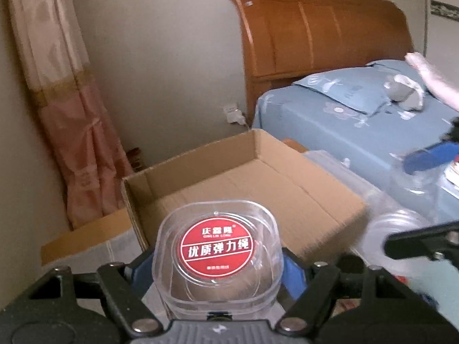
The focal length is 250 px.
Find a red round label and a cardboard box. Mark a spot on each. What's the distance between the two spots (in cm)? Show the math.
Red round label: pixel (217, 247), depth: about 13.1 cm
Cardboard box: pixel (320, 217), depth: about 33.4 cm
Gap across the image: about 14.3 cm
Depth gap = 33.4 - 13.1 = 20.3 cm
Distance = sqrt(gap across the image^2 + depth gap^2) = sqrt(14.3^2 + 20.3^2) = 24.8 cm
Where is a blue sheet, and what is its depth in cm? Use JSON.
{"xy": [298, 113], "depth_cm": 90.5}
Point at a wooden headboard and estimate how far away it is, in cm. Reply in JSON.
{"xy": [301, 26], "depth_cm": 103.0}
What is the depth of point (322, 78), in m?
1.006
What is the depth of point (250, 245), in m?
0.131
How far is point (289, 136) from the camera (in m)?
0.997
